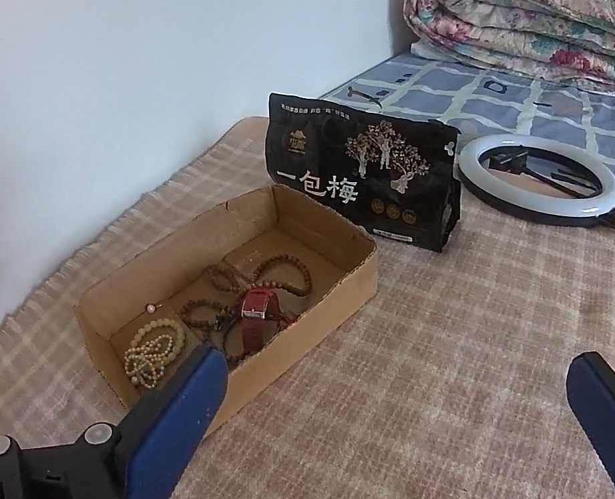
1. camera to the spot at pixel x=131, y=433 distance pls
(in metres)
0.079 metres
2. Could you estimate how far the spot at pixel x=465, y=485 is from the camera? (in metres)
0.249 metres
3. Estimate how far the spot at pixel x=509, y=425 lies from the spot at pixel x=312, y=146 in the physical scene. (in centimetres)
35.9 centimetres
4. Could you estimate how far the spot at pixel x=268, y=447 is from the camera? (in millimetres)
299 millimetres
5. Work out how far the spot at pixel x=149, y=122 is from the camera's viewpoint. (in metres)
0.567 metres
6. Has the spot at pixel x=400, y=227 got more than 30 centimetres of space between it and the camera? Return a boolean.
true
